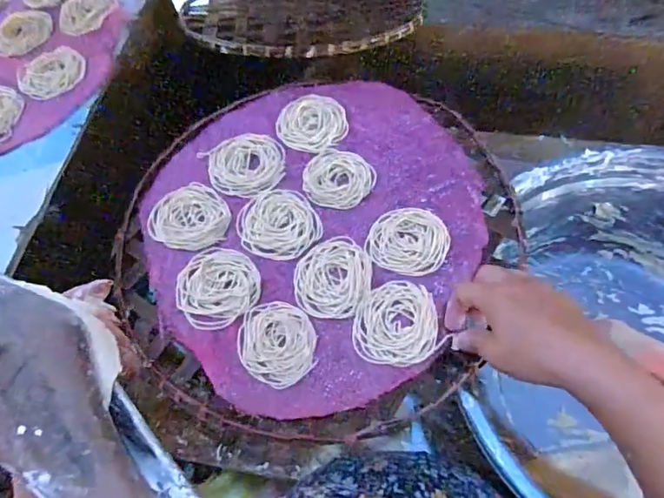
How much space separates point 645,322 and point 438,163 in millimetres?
359

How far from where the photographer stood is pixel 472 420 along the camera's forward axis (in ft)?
1.385

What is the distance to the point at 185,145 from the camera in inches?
21.40

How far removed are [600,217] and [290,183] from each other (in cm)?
38.7

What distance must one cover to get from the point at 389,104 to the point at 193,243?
259 mm

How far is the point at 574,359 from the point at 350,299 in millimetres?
186

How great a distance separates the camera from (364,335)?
430 mm

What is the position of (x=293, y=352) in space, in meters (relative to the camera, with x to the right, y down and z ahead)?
(-0.033, 0.088, 0.425)

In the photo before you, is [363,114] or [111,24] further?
[111,24]

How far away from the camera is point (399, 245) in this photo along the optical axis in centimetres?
46.5

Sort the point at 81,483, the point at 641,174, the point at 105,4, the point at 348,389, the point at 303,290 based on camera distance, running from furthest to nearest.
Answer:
1. the point at 105,4
2. the point at 641,174
3. the point at 303,290
4. the point at 348,389
5. the point at 81,483

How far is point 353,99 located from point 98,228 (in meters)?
0.301

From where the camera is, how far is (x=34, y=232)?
1.570 ft

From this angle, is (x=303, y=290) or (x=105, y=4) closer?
(x=303, y=290)

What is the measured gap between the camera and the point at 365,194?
1.625 ft

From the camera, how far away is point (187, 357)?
433 mm

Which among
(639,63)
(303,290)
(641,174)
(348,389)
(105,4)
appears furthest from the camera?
(639,63)

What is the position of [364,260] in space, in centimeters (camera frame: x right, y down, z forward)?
(3.0, 1.1, 46.3)

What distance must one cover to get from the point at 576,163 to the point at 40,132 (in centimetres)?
58.2

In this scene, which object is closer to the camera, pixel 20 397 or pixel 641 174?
pixel 20 397

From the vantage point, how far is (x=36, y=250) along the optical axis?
1.540 ft

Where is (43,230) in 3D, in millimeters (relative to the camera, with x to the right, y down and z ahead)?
(-279, -18, 480)

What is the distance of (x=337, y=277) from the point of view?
45.7cm
